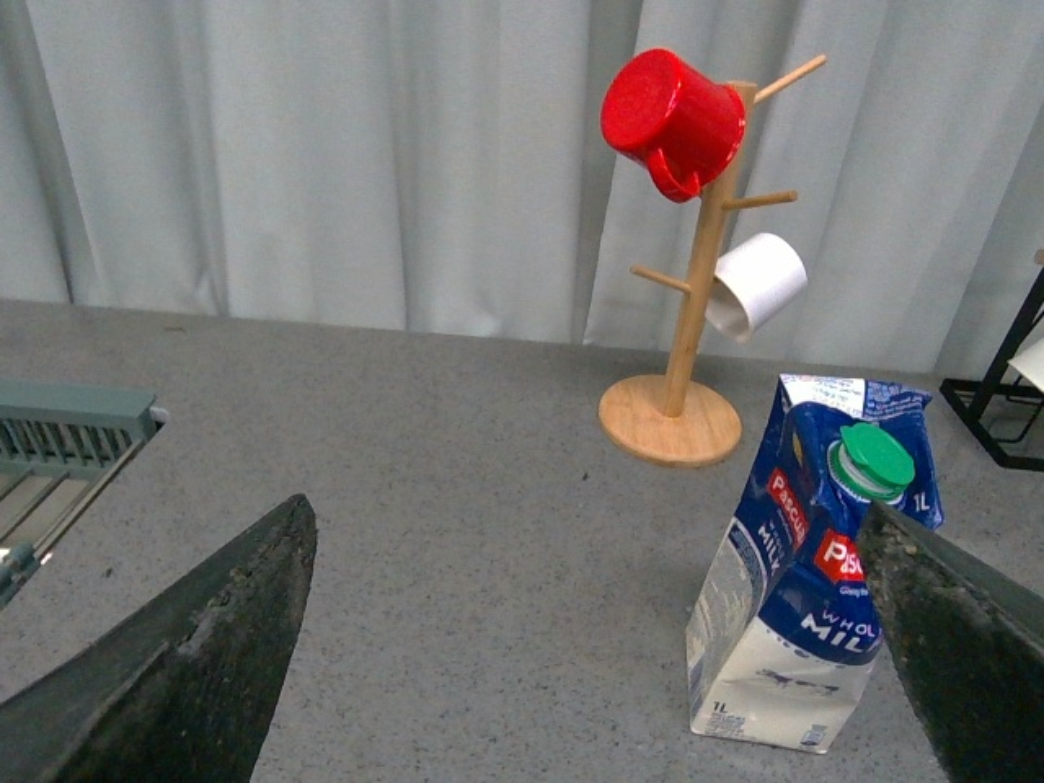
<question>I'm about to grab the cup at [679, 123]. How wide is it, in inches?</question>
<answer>~3.6 inches</answer>
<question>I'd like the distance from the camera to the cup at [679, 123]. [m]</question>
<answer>~0.399 metres</answer>
